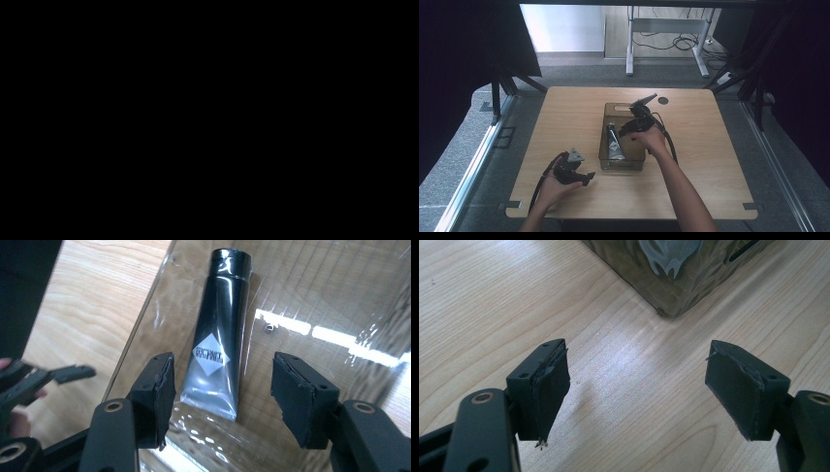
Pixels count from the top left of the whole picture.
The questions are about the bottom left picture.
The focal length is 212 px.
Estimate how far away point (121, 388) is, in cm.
17.2
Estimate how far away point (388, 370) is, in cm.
15.4
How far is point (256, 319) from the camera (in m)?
0.197
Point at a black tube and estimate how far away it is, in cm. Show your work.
Location: (219, 327)
Opposite edges: (195, 331), (242, 335)
Apparent size = sqrt((242 - 195)^2 + (335 - 331)^2) = 47 px
Actual size: about 4.2 cm
Distance from the camera = focal length * actual size / apparent size = 212 * 4.2 / 47 = 18.9 cm
